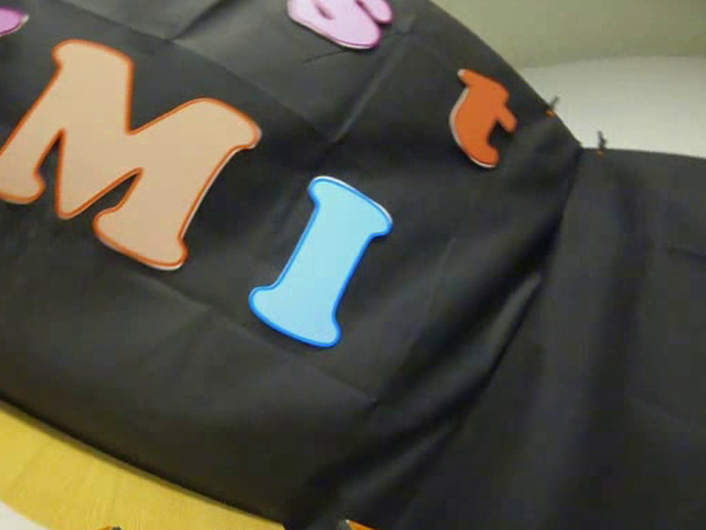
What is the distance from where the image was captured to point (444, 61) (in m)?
0.909

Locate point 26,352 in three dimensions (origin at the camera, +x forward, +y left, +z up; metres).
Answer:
(0.527, 0.488, -0.136)

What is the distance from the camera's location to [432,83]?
88.1 cm

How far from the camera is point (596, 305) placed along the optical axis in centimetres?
93.4

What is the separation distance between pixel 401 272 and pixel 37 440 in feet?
2.316

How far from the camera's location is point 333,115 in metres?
0.757

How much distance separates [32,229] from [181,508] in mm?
556

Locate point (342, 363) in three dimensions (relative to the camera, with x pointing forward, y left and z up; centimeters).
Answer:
(74.1, 1.4, -18.8)

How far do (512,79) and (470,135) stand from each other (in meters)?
0.316

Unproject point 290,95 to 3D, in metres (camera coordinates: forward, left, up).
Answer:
(0.716, 0.087, 0.333)

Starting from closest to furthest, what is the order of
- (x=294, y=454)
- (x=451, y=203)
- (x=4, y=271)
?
(x=4, y=271), (x=294, y=454), (x=451, y=203)

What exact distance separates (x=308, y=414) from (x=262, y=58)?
696mm

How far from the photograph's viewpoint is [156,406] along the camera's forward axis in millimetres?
600

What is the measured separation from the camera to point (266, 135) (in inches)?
27.43

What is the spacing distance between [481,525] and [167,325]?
0.781 meters

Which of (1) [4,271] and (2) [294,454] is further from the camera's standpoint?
(2) [294,454]

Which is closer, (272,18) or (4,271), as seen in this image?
(4,271)

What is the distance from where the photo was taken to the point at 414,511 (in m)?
0.810

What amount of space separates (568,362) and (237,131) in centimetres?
84.3

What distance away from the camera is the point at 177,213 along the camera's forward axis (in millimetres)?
629

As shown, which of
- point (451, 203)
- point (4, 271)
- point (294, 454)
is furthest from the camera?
point (451, 203)

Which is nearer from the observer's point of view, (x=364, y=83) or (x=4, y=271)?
(x=4, y=271)

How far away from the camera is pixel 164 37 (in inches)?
24.07
